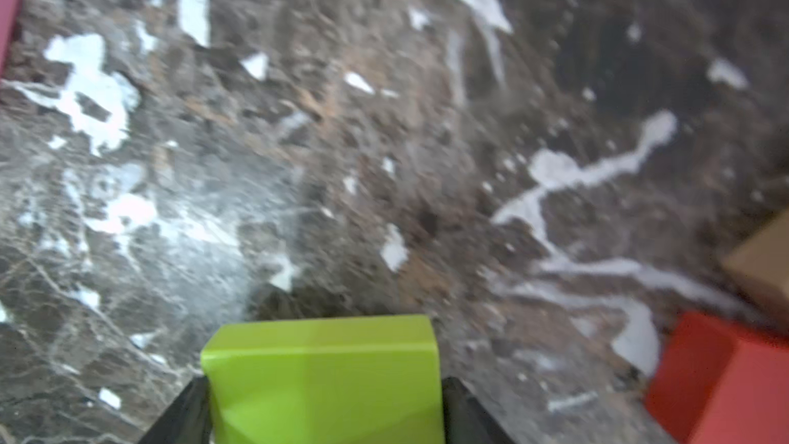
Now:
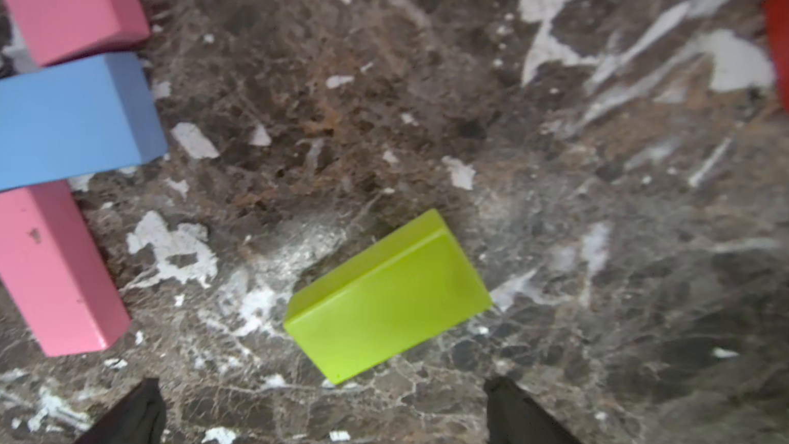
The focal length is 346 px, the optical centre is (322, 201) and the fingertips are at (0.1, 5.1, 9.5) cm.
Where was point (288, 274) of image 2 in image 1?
[182, 209]
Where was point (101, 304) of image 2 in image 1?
out of view
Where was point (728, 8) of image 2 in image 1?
[660, 294]
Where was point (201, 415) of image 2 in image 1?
out of view
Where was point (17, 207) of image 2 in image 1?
out of view
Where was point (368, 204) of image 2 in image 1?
[302, 209]
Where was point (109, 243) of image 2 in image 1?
[31, 27]
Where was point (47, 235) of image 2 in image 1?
out of view
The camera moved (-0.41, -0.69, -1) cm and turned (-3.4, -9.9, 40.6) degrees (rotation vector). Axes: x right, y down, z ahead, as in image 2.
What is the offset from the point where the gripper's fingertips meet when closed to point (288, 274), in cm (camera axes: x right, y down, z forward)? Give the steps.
Same point in image 1: (182, 209)
Lens distortion: small, but non-square pixels can throw off triangulation
Estimated depth ≈ 12.5 cm
Right of the camera = (x - centre x) * depth / focal length = (288 - 322) * 12.5 / 346 = -1.2 cm
Down from the camera = (y - centre y) * depth / focal length = (274 - 201) * 12.5 / 346 = 2.6 cm
Offset = (right, down, depth) - fingertips = (-1.2, 2.6, 12.5) - (0.1, 5.1, 9.5) = (-1.3, -2.5, 3.0) cm
If I closed now, would that point be between the fingertips? no
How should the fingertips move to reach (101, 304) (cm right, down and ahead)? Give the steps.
Same point in image 1: out of view, so can't triangulate
Estimated depth ≈ 12.7 cm
Right of the camera ≈ -8.2 cm
Down from the camera ≈ 3.5 cm
Offset = (right, down, depth) - fingertips = (-8.2, 3.5, 12.7) - (0.1, 5.1, 9.5) = (-8.3, -1.6, 3.2) cm
If I closed now, would that point be between the fingertips? no
